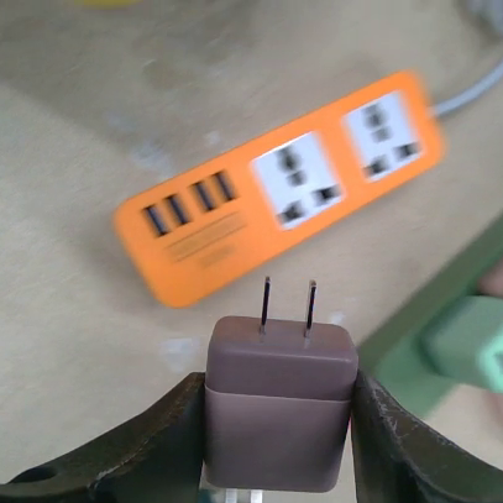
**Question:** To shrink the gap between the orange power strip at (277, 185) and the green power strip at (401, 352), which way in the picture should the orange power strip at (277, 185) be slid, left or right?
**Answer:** Right.

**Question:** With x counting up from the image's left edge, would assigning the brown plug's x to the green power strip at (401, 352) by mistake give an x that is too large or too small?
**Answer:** Too small.

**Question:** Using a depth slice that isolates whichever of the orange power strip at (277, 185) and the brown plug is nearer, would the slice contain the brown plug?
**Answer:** Yes.

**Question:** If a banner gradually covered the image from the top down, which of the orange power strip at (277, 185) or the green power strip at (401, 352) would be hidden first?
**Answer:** The orange power strip.

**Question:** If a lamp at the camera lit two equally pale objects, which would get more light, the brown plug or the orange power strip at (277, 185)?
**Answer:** The brown plug.

